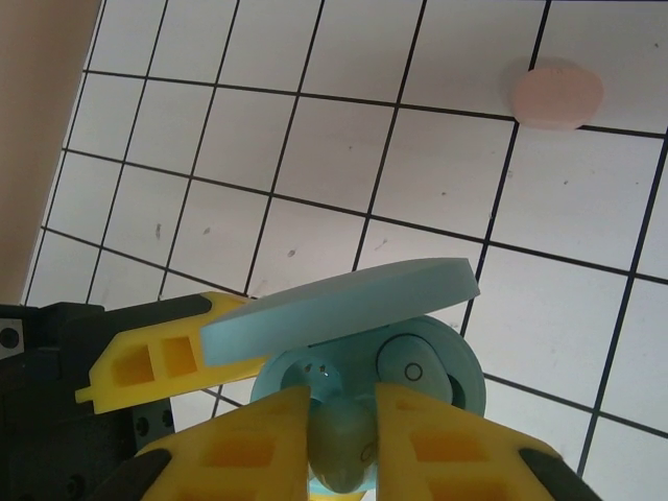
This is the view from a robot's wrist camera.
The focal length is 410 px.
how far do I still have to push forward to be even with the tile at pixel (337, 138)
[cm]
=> 31.7
